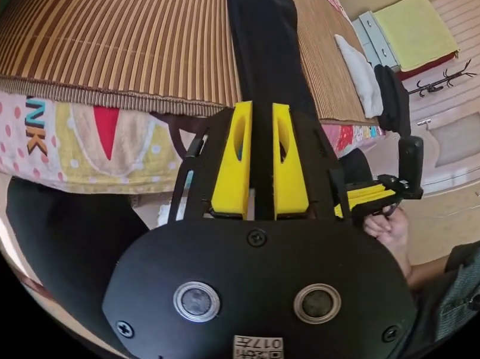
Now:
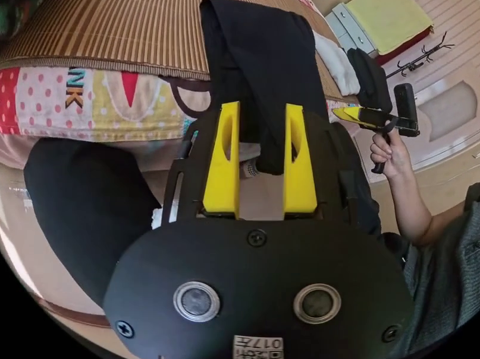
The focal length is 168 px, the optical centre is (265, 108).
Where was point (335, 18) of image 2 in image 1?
[360, 26]
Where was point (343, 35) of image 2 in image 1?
[366, 44]
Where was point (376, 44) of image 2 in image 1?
[399, 59]
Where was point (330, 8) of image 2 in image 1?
[357, 15]
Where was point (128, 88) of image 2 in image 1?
[105, 133]
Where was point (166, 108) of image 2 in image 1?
[161, 160]
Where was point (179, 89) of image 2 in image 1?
[182, 132]
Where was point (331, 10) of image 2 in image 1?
[357, 16]
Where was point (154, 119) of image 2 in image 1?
[145, 173]
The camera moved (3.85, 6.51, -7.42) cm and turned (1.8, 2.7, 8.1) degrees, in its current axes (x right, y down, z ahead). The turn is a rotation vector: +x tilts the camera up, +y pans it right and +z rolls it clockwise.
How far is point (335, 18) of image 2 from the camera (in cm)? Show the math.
Same point in image 1: (360, 26)
Lens distortion: too large to triangulate
Depth by eye ≈ 203.3 cm
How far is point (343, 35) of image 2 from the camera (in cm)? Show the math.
Same point in image 1: (366, 44)
Lens distortion: too large to triangulate
Depth by eye ≈ 197.4 cm
